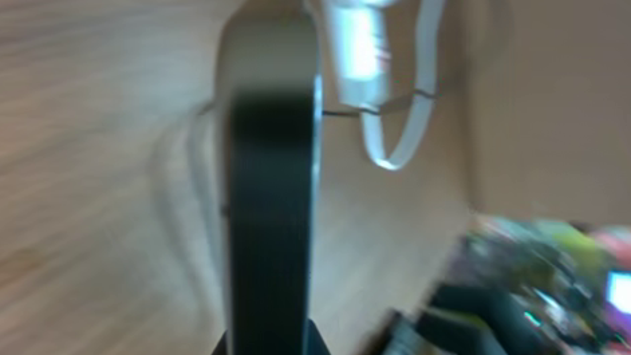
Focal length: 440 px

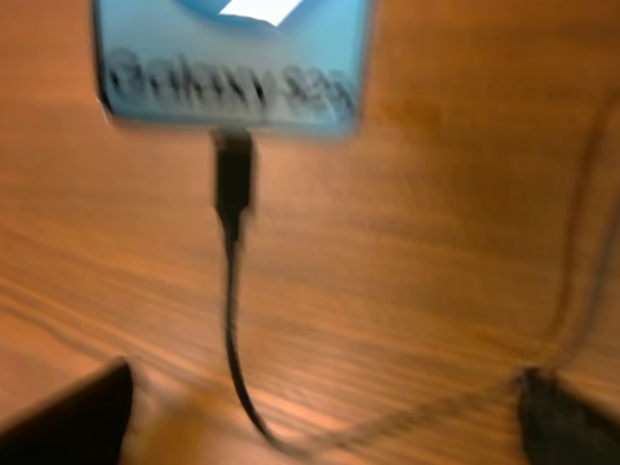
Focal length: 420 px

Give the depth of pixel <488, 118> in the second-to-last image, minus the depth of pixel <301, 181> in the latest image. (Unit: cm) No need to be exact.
51 cm.
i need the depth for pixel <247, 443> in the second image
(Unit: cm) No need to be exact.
~35 cm.
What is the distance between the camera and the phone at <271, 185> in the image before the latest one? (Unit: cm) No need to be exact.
~5 cm.
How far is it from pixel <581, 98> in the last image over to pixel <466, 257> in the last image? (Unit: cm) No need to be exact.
~11 cm.
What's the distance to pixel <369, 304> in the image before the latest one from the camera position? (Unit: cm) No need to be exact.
~57 cm.
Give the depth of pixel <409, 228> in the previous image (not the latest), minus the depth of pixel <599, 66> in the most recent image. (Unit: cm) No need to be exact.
42 cm.
